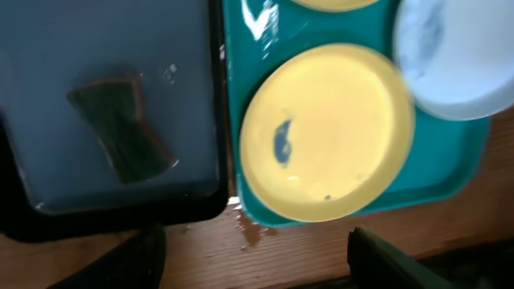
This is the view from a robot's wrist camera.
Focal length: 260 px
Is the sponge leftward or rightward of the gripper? left
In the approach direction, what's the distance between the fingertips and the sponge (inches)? 5.3
